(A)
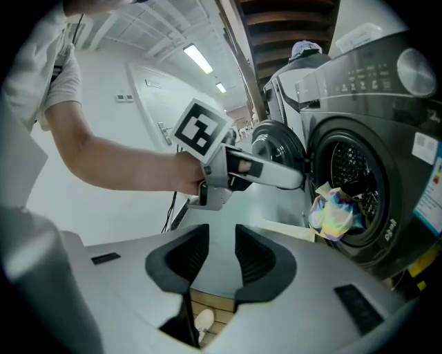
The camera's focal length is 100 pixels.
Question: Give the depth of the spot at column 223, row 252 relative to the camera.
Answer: 67.6 cm.

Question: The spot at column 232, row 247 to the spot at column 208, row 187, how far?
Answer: 76.0 cm.

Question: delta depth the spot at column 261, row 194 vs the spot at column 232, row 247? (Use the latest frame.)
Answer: 39.1 cm.

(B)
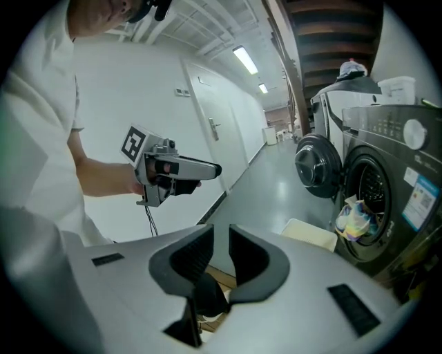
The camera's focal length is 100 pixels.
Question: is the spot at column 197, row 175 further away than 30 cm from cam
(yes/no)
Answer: No.

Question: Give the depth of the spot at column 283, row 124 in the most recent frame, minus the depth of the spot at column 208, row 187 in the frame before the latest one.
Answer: 383.1 cm.

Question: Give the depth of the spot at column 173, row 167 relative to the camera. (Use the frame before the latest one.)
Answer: 14.7 cm.

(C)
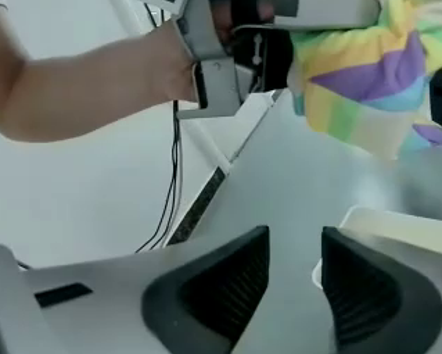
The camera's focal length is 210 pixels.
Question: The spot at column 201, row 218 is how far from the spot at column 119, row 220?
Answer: 45.9 cm.

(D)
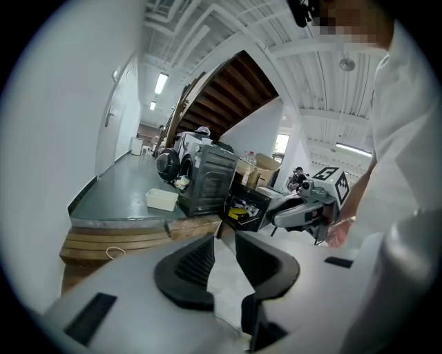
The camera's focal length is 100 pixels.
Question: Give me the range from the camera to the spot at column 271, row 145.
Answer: 196.6 cm.

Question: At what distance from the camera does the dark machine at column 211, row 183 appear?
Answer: 120.9 cm.

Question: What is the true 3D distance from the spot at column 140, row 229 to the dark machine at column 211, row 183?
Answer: 91.4 cm.

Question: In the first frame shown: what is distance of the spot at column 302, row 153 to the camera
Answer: 42.0 cm.

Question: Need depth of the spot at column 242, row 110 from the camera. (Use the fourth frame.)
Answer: 227.3 cm.

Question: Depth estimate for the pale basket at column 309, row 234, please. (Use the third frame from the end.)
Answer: 55.5 cm.

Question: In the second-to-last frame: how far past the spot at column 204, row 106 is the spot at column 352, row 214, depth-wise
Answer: 35.2 cm.

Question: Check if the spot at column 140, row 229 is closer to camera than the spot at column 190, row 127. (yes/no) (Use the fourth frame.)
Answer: Yes.

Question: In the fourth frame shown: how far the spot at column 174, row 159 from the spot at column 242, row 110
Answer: 200.9 cm.

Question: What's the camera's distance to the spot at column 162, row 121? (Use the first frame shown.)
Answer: 120.5 cm.

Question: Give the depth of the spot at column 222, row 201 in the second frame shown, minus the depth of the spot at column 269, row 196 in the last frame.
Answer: 59.0 cm.

